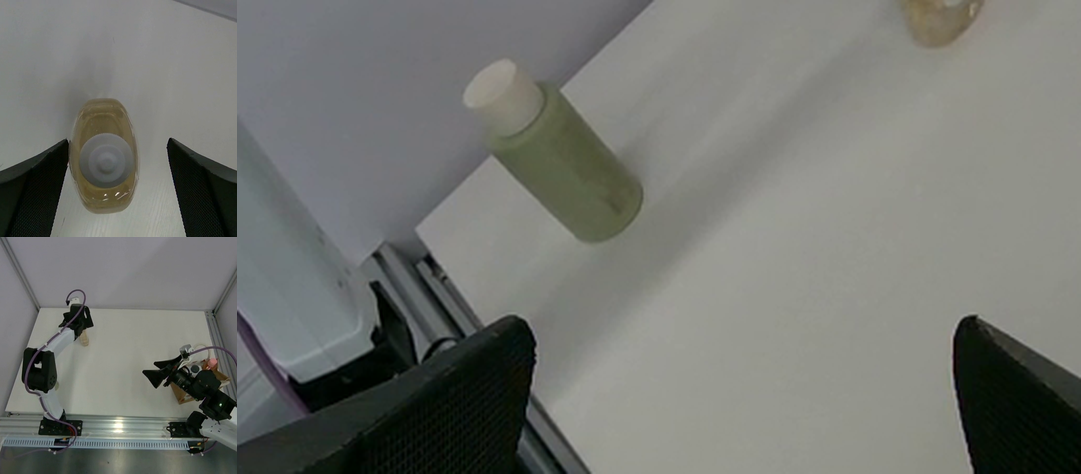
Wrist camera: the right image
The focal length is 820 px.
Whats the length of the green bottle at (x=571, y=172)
~16.4cm
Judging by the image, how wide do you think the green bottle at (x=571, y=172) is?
~6.8cm
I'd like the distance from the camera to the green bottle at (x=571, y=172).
~62.2cm
